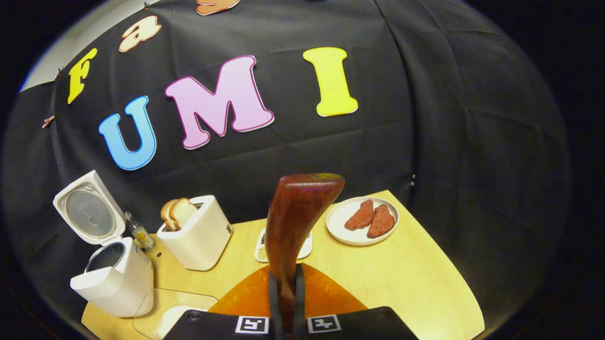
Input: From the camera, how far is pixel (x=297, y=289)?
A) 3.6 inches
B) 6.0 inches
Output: A)
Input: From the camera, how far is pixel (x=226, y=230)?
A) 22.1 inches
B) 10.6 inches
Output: A)
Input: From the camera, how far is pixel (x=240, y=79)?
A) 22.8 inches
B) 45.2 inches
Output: A)
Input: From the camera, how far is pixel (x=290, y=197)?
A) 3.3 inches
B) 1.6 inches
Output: A)
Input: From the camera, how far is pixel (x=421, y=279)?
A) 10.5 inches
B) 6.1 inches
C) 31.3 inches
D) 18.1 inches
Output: A)
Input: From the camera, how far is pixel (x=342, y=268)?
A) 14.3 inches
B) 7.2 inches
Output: A)
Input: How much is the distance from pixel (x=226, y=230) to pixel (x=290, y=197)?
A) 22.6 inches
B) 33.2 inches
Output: A)
